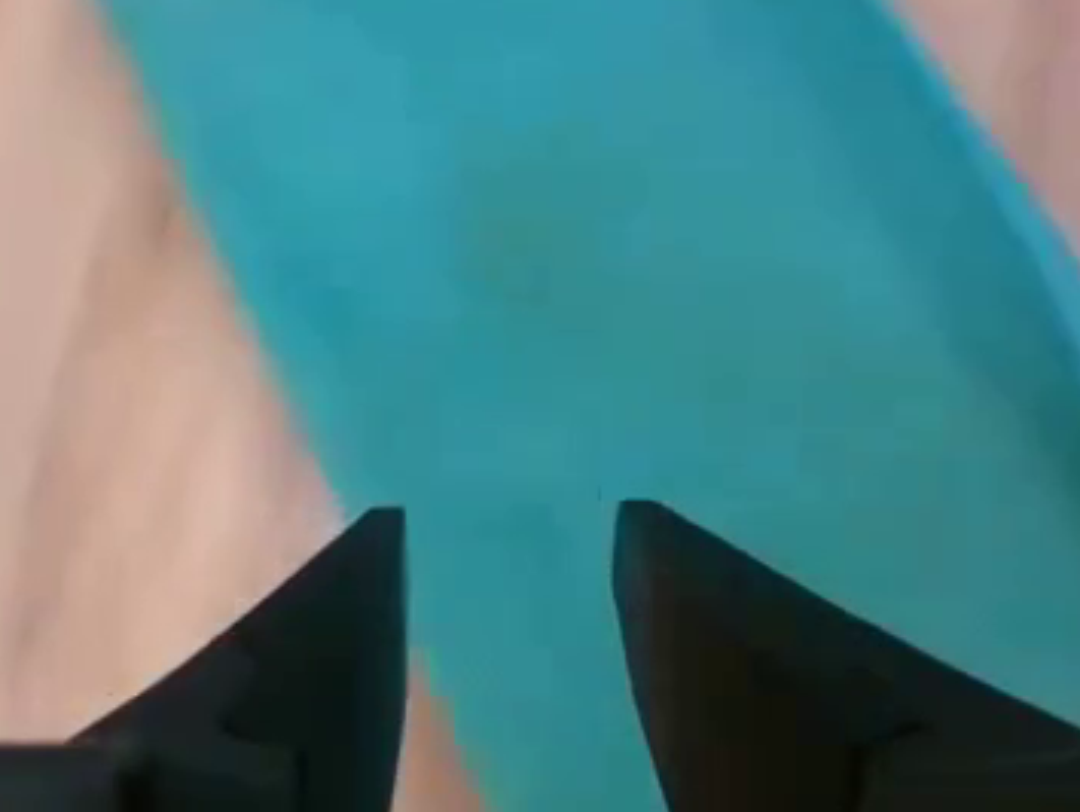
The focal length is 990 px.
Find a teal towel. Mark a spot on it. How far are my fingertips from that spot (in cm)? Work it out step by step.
Where the fingertips would meet: pixel (506, 548), depth ≈ 11.0 cm
Teal towel: pixel (639, 245), depth ≈ 19.2 cm
Forward = object depth - fingertip depth = 19.2 - 11.0 = 8.2 cm
Right of the fingertips ≈ 3.3 cm
Down from the fingertips ≈ -4.4 cm
Total distance = √(forward² + right² + down²) = √(8.2² + 3.3² + (-4.4)²) = 9.9 cm
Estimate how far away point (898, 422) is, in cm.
17.9
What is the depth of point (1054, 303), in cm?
17.7
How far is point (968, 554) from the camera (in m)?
0.173
